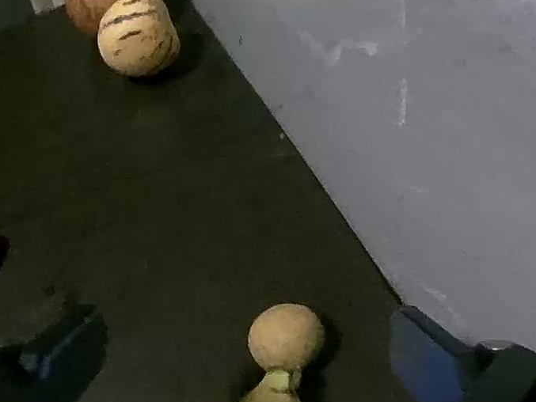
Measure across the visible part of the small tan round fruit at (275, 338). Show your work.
Real size ≈ 2.8 cm
Endpoints: (248, 338), (325, 338)
Size in the image = 325 - 248 = 77 px
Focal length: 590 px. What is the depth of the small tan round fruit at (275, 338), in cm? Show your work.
Distance = focal length · real size / size in the image = 590 · 2.8 / 77 = 21.5 cm
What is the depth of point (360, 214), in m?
0.25
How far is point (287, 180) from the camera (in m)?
0.29
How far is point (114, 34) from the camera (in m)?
0.34
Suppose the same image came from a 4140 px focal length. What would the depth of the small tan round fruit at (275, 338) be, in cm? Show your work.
Distance = focal length · real size / size in the image = 4140 · 2.8 / 77 = 150.5 cm
